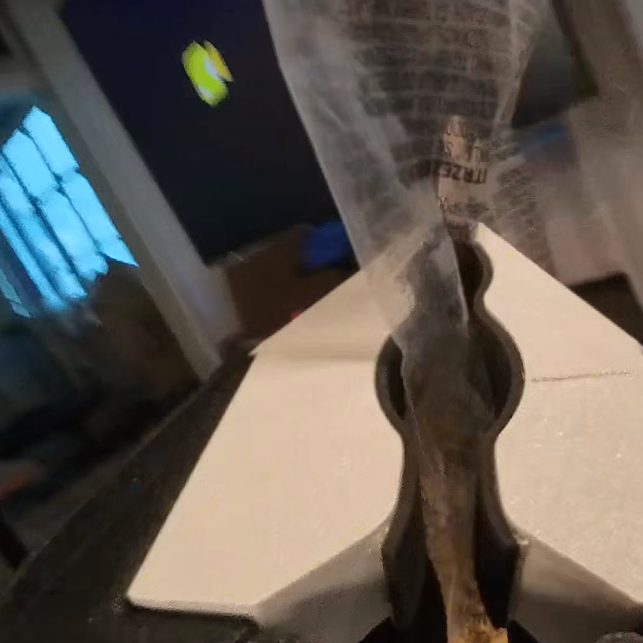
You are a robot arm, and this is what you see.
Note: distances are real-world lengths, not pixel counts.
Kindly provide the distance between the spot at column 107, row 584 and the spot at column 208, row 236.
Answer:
About 232.4 cm apart.
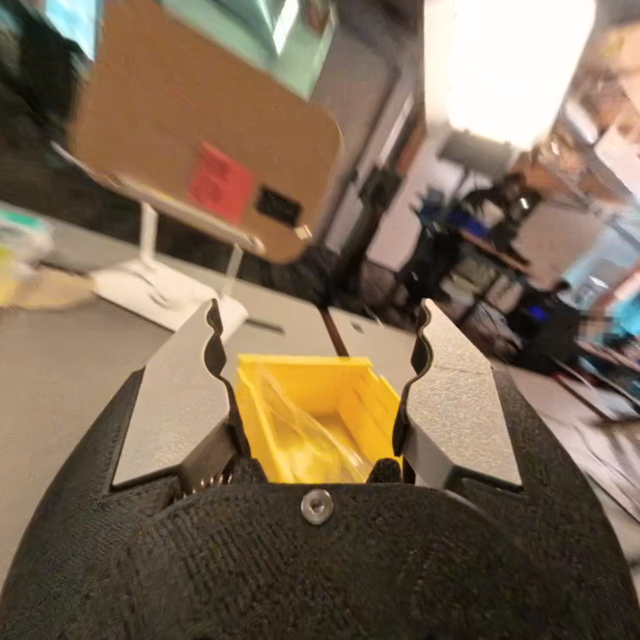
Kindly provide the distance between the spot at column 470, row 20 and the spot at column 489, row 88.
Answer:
About 11.8 cm apart.
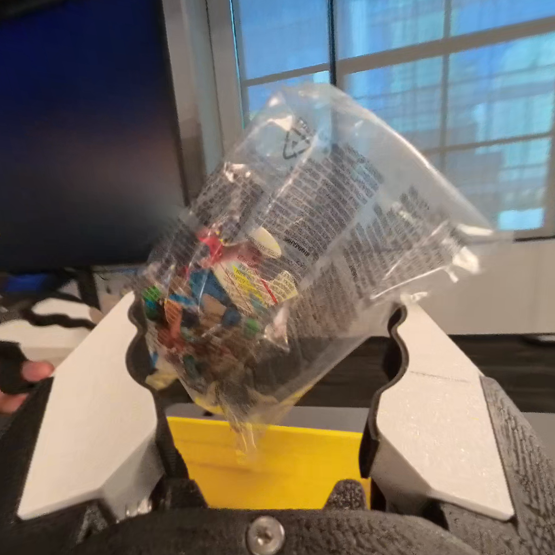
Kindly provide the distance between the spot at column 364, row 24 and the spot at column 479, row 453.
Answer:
About 309.7 cm apart.
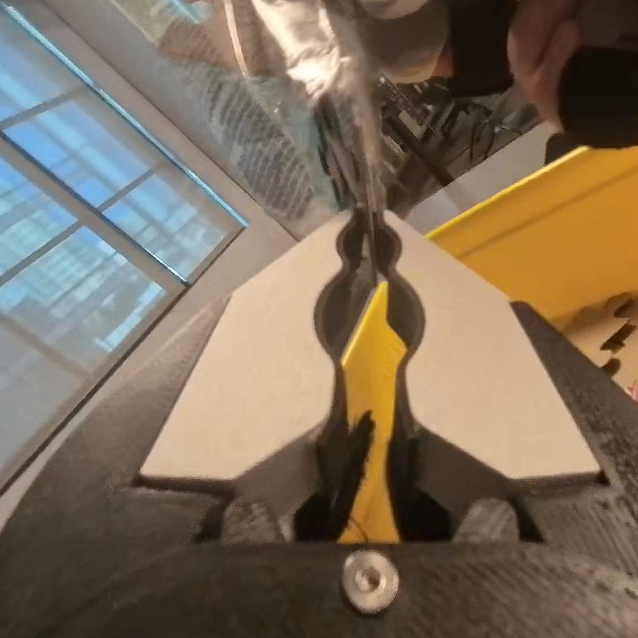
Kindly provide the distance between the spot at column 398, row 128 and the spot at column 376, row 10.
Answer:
About 73.6 cm apart.
